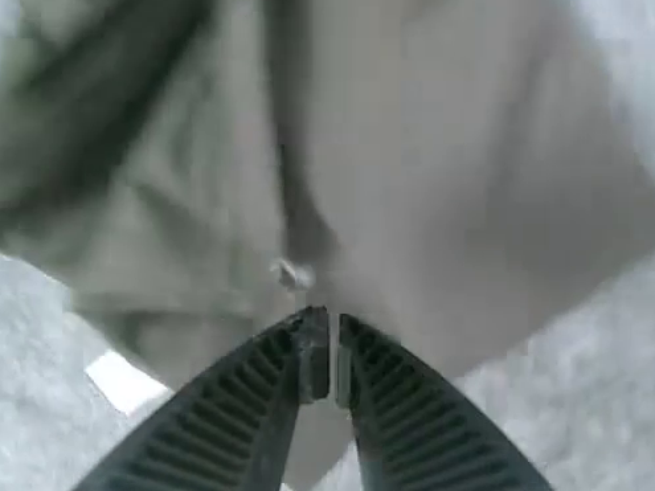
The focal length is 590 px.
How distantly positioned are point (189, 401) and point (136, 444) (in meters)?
0.012

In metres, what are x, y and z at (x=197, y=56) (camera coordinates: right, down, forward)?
(-0.036, -0.052, 0.166)

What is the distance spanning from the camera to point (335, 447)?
21.8 cm

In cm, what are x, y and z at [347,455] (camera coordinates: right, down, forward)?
(0.8, 7.8, 22.4)

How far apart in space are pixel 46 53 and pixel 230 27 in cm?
4.8

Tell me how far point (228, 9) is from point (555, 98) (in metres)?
0.098

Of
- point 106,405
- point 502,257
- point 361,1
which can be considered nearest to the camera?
point 361,1

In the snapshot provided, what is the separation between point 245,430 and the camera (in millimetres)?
96

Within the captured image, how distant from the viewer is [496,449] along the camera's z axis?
89 millimetres

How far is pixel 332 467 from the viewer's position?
22.8 cm

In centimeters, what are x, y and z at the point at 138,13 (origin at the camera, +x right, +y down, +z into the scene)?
(-5.1, -6.2, 16.3)

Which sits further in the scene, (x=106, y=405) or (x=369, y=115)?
(x=106, y=405)

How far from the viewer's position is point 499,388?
0.212 m

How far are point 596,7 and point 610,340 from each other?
111mm

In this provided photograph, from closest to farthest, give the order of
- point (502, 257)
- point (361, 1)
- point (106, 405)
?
point (361, 1) → point (502, 257) → point (106, 405)

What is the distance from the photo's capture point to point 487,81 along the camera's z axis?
17.4 centimetres

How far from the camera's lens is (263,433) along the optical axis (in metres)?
0.096

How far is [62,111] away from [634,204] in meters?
0.173

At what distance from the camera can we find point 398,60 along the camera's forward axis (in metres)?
0.173

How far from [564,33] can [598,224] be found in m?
0.062

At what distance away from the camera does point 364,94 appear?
173 mm

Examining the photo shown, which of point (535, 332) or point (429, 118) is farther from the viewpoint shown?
point (535, 332)

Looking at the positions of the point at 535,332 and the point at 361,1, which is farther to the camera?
the point at 535,332
